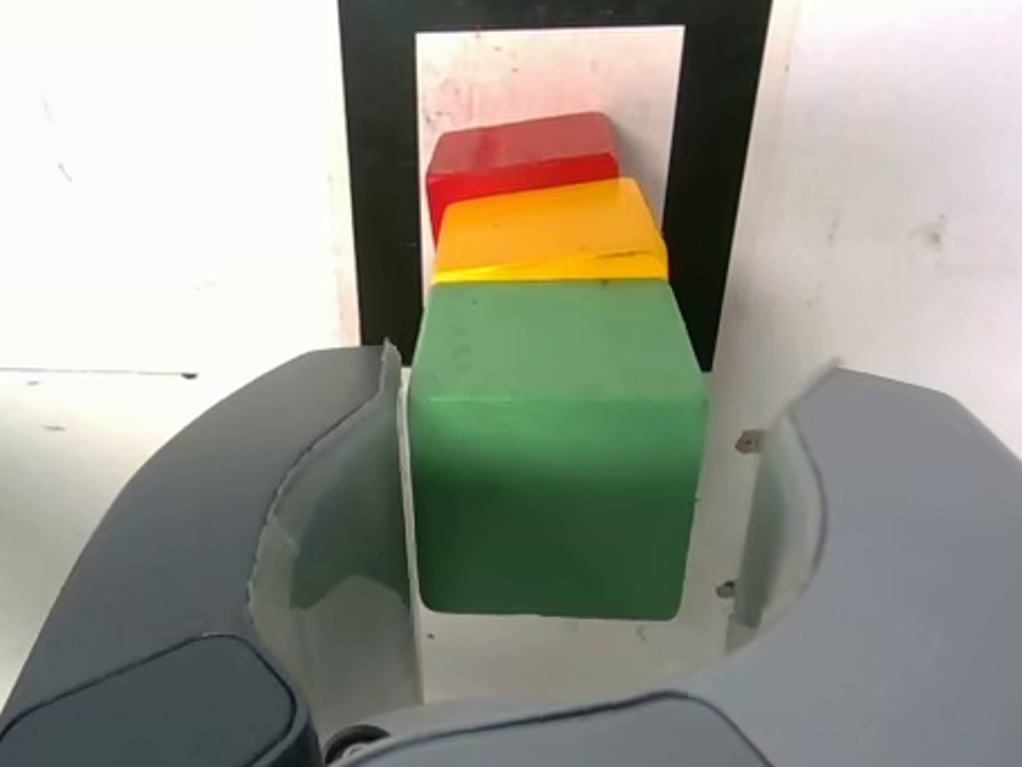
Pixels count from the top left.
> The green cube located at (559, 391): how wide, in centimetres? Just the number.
3.7
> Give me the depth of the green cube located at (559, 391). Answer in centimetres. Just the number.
11.2
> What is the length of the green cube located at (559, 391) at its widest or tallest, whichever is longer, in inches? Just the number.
2.0
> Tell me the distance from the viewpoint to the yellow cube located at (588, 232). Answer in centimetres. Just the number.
15.6
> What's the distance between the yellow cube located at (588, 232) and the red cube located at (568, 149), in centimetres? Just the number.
3.7
